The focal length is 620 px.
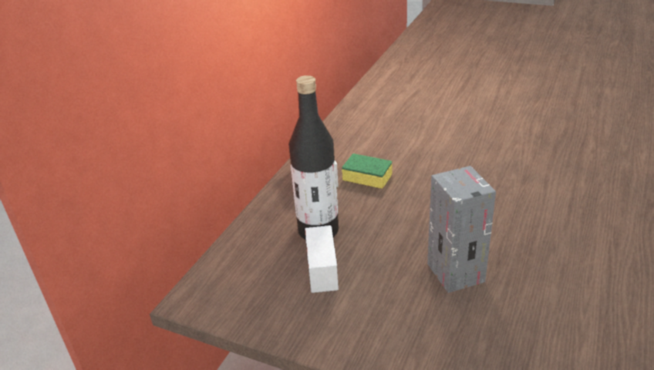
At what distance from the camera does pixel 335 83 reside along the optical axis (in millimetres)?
2071

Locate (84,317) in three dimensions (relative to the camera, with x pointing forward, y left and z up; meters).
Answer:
(1.173, 0.459, -0.252)

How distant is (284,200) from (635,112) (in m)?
0.847

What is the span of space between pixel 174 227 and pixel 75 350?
0.335m

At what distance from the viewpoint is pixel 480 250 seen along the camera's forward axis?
0.962 m

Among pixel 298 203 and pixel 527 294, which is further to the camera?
pixel 298 203

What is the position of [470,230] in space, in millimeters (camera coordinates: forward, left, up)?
(931, -215, -68)

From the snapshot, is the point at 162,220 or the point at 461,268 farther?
the point at 162,220

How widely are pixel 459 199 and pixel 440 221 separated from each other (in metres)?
0.073

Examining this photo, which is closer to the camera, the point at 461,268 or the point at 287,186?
the point at 461,268

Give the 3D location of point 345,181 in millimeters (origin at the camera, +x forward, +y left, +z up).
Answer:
(1269, -39, 7)

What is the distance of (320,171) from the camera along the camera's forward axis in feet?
3.385

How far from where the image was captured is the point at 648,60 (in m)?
1.654

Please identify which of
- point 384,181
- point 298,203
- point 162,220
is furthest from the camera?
point 162,220

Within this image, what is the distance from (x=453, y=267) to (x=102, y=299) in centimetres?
68.8

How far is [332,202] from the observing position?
108.4 cm

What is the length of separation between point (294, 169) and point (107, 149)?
365 mm

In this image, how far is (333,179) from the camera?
106.4 centimetres

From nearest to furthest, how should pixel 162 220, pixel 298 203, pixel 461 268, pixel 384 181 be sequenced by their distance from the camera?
pixel 461 268 → pixel 298 203 → pixel 384 181 → pixel 162 220

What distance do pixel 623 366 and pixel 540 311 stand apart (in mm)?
137

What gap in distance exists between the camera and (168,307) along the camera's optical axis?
1.003 metres

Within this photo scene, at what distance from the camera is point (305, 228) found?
1.062 m

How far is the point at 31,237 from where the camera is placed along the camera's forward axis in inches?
40.13
